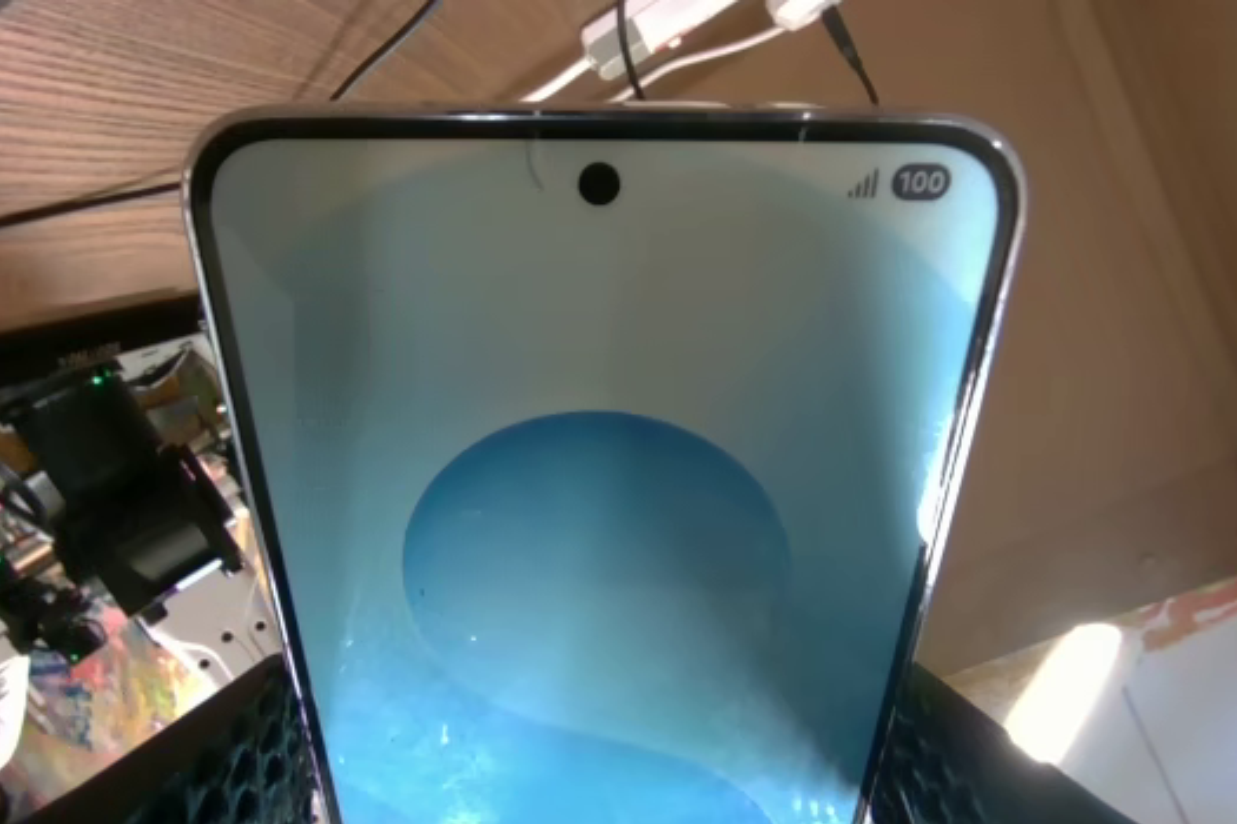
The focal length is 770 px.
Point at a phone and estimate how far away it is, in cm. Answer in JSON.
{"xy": [606, 330], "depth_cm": 7.1}
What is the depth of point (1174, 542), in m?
0.835
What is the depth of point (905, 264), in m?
0.068
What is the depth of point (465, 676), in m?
0.089
